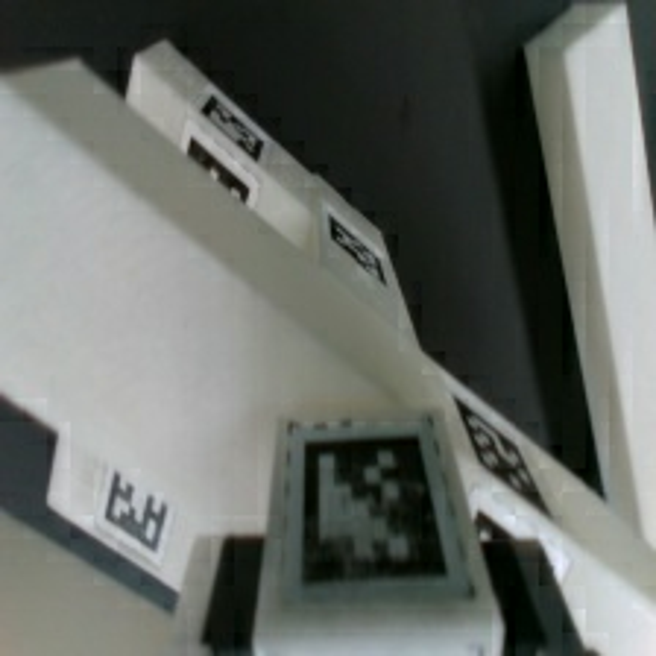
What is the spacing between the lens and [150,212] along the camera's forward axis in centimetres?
8.1

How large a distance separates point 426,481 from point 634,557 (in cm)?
6.8

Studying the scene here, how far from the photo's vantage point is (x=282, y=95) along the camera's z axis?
6.90 inches

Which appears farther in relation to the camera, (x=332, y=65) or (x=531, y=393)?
(x=531, y=393)

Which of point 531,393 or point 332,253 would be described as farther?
point 531,393

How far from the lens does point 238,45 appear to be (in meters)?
0.171

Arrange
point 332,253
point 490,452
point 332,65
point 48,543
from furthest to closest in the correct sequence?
point 48,543, point 332,65, point 332,253, point 490,452

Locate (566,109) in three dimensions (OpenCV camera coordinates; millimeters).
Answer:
(76, -39, 152)

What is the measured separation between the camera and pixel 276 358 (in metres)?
0.087

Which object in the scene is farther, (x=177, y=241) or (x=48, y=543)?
(x=48, y=543)

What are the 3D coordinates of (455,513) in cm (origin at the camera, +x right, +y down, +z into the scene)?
(1.7, 1.5, 6.5)

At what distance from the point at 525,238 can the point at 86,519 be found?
180 millimetres

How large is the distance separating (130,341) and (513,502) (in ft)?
0.247

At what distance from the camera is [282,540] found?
0.063 m

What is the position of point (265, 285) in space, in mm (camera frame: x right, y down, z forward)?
(-13, -4, 88)

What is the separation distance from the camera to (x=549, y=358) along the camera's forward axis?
0.665ft

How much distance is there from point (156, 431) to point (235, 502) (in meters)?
0.017

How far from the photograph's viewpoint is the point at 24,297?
0.272 ft

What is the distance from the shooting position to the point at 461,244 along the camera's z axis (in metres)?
0.190

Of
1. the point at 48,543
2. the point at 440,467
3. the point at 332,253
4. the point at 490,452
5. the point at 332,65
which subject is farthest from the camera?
the point at 48,543

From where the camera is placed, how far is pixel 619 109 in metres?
0.152

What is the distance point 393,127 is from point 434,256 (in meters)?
0.035

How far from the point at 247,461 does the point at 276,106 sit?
0.345 ft
